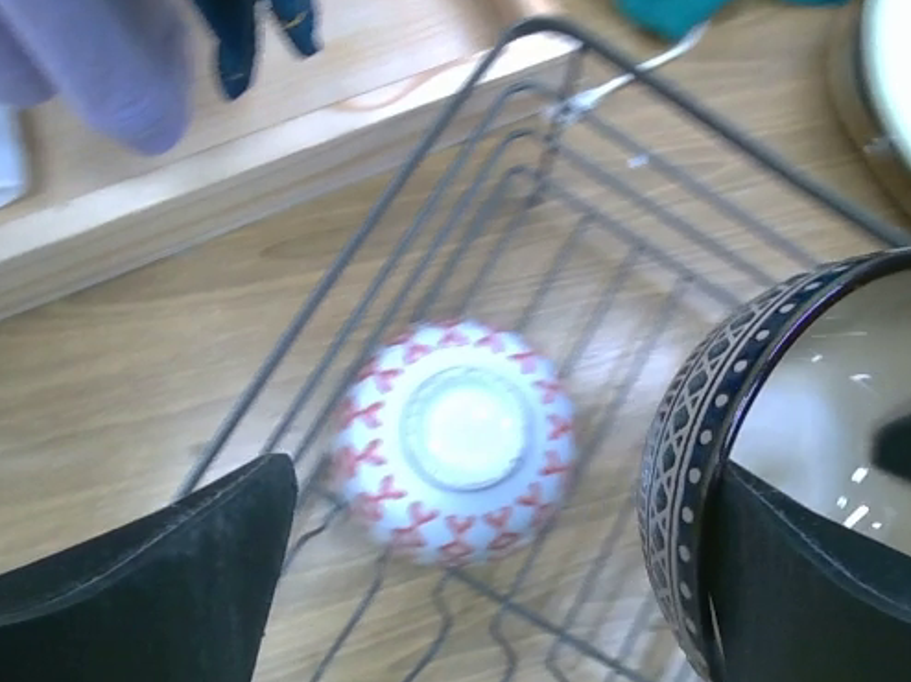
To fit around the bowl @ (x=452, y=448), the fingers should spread 10.3cm.
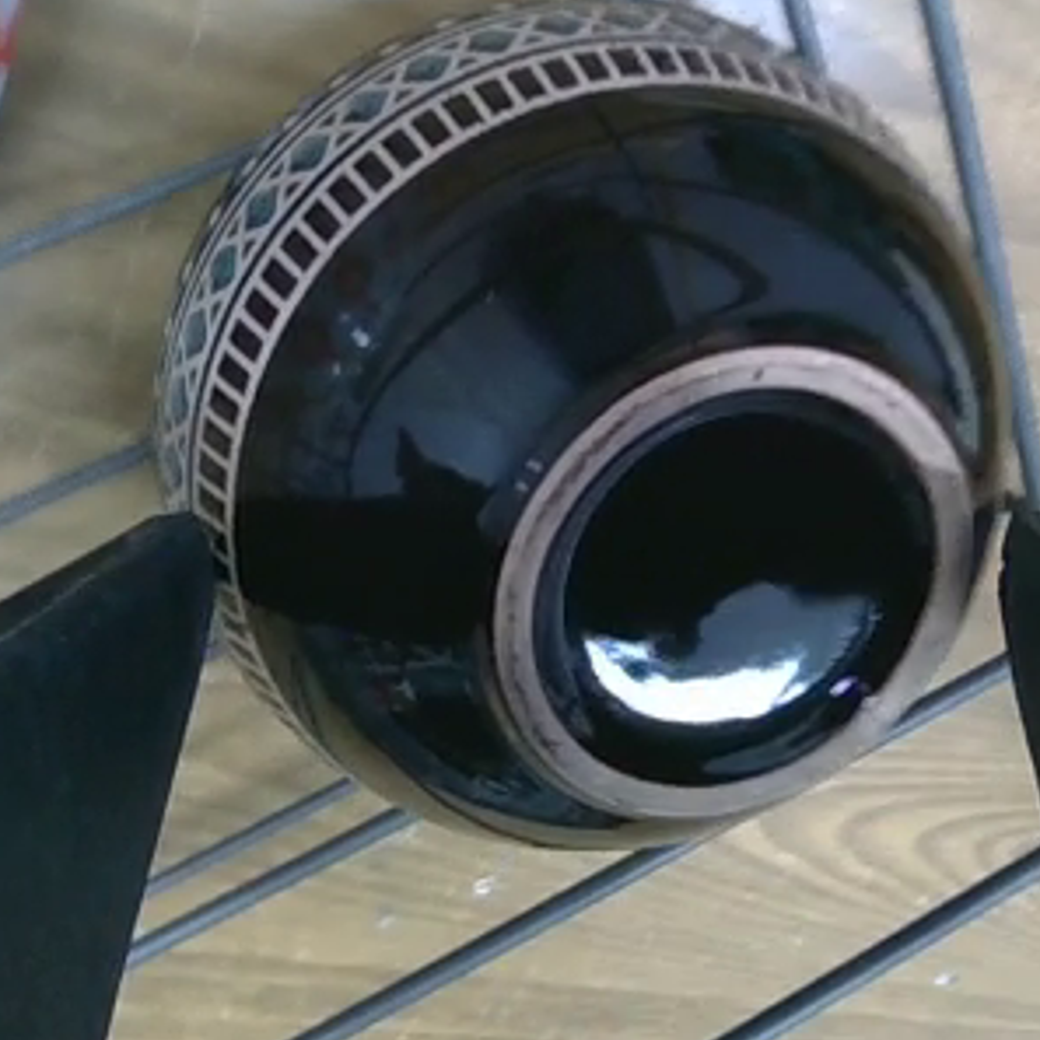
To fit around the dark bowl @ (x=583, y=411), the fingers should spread 8.7cm.
